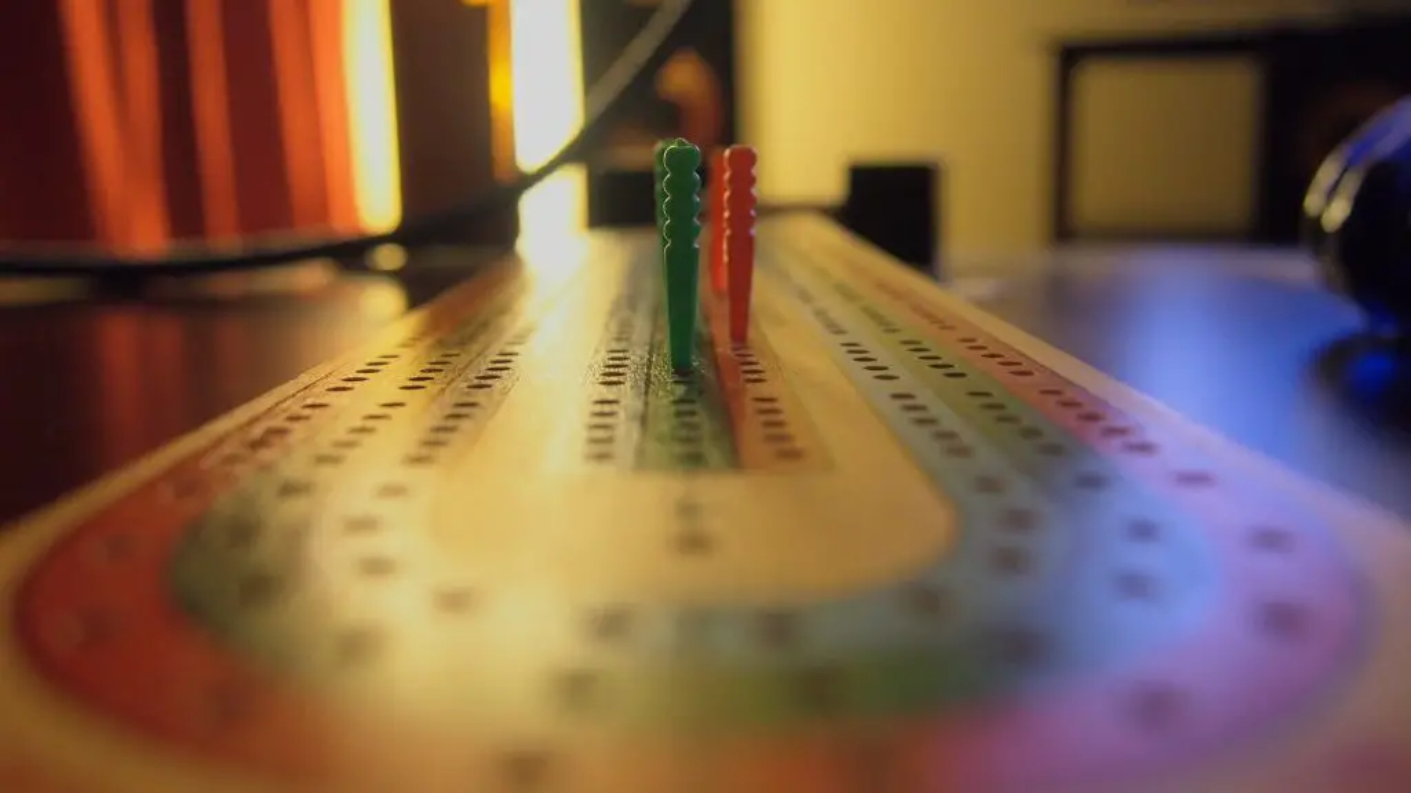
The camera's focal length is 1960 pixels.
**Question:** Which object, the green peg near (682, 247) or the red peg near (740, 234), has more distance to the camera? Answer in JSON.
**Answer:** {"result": "red peg"}

